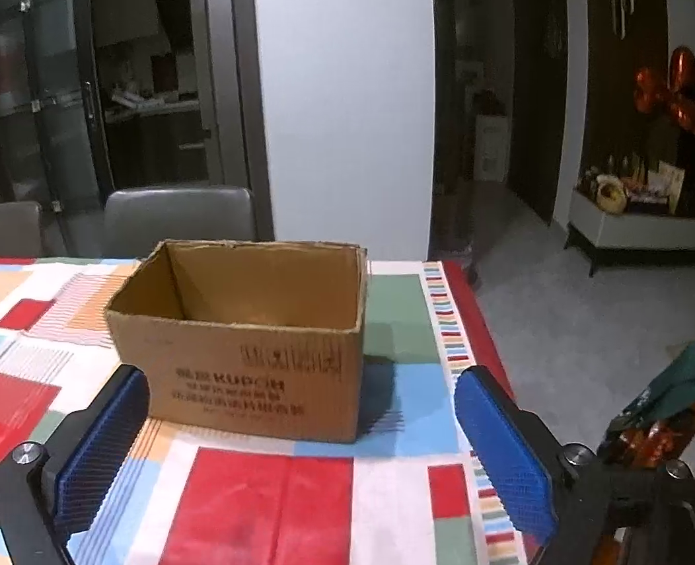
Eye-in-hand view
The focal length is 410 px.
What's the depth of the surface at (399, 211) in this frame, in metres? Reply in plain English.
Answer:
1.49 metres, roughly.
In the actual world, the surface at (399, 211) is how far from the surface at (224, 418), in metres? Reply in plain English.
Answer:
They're about 1.22 metres apart.
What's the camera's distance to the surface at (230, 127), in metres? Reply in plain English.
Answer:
I'd say 1.47 metres.
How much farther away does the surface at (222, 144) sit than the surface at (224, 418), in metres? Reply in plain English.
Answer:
Approximately 1.20 metres.
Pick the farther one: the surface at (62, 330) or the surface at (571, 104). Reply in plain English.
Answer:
The surface at (571, 104), by depth.
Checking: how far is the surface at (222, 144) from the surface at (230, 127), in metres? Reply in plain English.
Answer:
Close to 0.13 metres.
